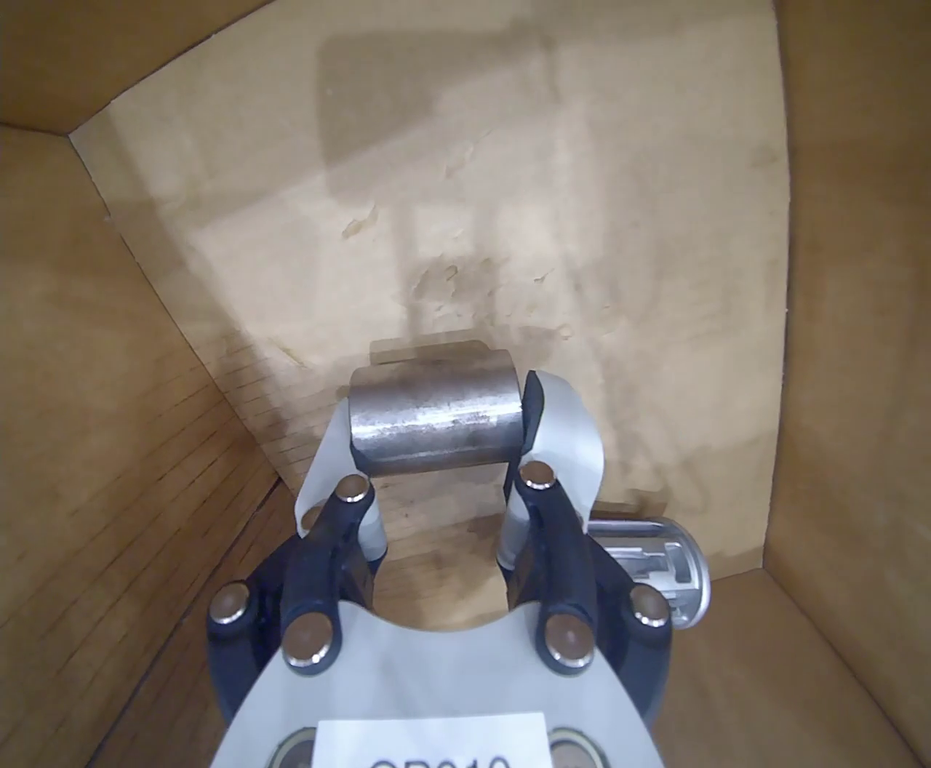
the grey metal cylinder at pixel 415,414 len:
4.9 centimetres.
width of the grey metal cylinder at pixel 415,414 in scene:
3.3 centimetres.
